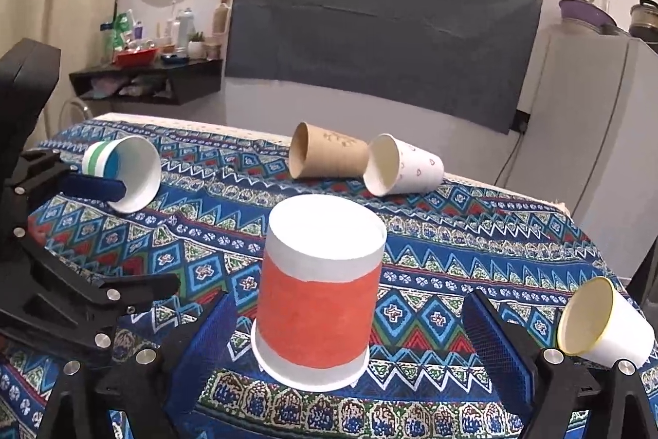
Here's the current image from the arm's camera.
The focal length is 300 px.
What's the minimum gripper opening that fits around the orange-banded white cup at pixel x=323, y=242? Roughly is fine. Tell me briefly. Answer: Somewhere near 5 centimeters.
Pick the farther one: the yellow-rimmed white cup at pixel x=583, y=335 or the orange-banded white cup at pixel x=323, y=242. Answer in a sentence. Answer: The yellow-rimmed white cup, it's more distant.
